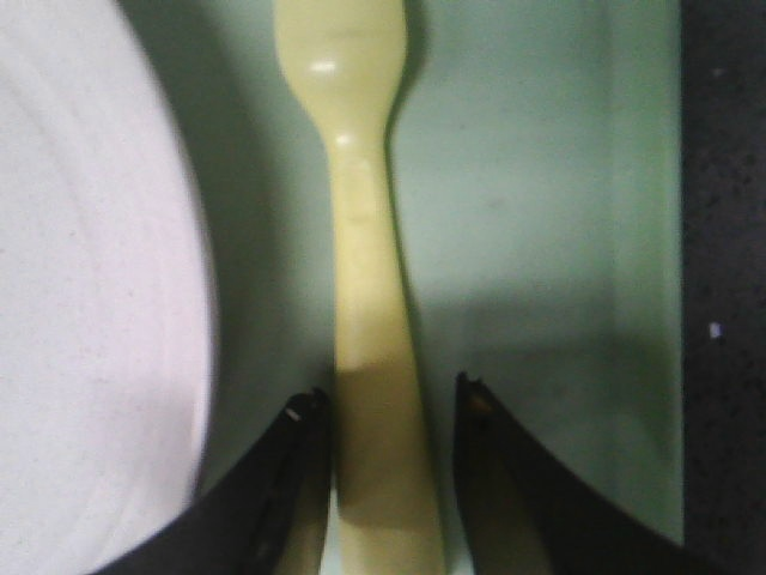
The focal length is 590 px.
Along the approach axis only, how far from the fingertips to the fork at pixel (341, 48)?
About 26mm along the axis.
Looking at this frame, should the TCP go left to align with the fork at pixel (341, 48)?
Yes.
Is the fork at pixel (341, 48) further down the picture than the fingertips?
No.
